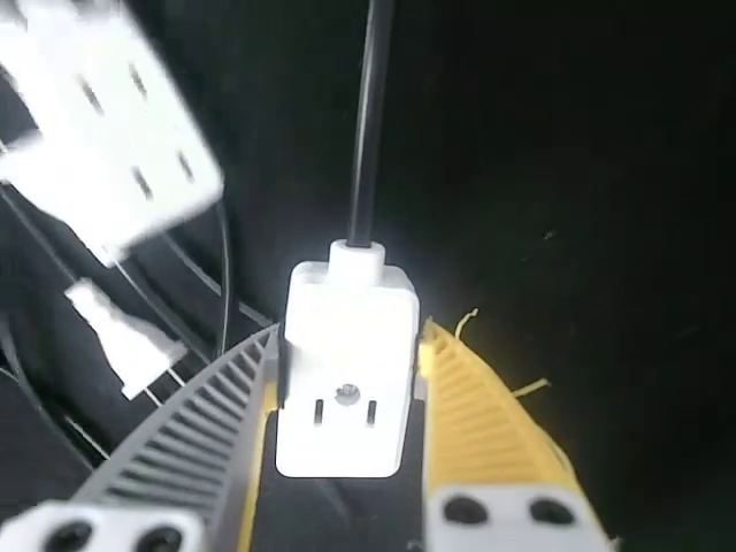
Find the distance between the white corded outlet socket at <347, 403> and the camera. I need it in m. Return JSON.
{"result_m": 0.124}

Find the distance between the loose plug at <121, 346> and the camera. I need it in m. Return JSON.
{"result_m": 0.167}

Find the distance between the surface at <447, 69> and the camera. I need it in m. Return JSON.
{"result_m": 0.144}

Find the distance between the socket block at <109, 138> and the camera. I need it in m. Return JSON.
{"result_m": 0.123}

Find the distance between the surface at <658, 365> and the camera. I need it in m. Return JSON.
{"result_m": 0.176}

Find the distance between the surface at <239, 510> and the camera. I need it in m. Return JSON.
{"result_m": 0.085}

